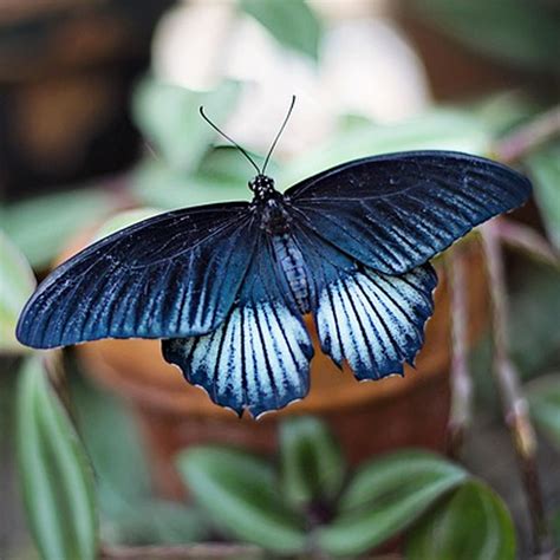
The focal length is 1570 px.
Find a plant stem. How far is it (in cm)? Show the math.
Pixel: (514, 390)
Edge pixels: (486, 225), (542, 551)
Span in the image = sqrt((542 - 486)**2 + (551 - 225)**2) = 331 px
Physical span ~ 9.2 cm
Distance from the camera = focal length * physical span / span in the image = 1570 * 9.2 / 331 = 43.6 cm
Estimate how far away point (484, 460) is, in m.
0.60
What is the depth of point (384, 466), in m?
0.46
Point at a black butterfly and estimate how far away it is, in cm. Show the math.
Pixel: (279, 273)
Edge pixels: (20, 340), (527, 195)
Span in the image = sqrt((527 - 20)**2 + (340 - 195)**2) = 527 px
Physical span ~ 12.2 cm
Distance from the camera = focal length * physical span / span in the image = 1570 * 12.2 / 527 = 36.3 cm
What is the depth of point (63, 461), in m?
0.44
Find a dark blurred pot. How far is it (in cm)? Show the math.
Pixel: (329, 396)
Edge pixels: (95, 378), (445, 378)
Span in the image = 445 - 95 = 350 px
Physical span ~ 11.2 cm
Distance from the camera = focal length * physical span / span in the image = 1570 * 11.2 / 350 = 50.2 cm
